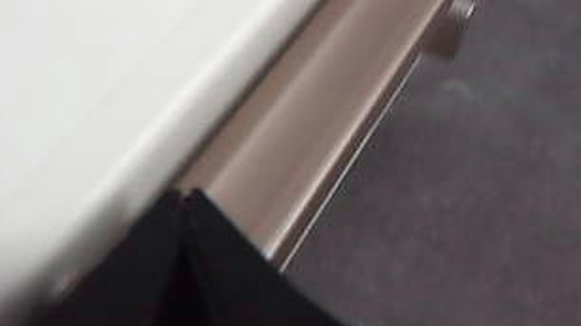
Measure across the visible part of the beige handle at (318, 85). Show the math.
True span ~ 2.5 cm
Edges: (279, 56), (370, 124)
Span in pixels = sqrt((370 - 279)**2 + (124 - 56)**2) = 114 px
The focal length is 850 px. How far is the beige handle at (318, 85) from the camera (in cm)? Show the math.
Distance = focal length * true span / span in pixels = 850 * 2.5 / 114 = 18.6 cm
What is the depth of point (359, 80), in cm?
18.5
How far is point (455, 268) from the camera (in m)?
0.371
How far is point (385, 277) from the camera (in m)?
0.367
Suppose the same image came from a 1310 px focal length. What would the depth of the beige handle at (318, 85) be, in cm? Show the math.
Distance = focal length * true span / span in pixels = 1310 * 2.5 / 114 = 28.7 cm
